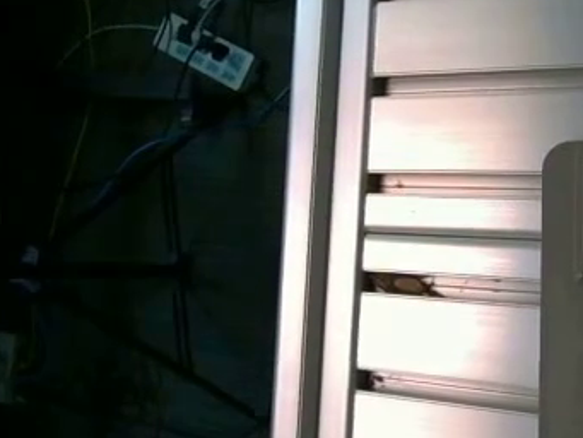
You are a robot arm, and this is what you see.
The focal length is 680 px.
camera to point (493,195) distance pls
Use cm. Depth: 24.8 cm.
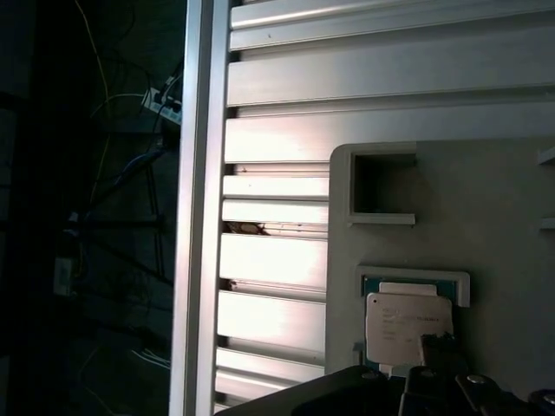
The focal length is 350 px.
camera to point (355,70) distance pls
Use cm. Depth: 20.2 cm.
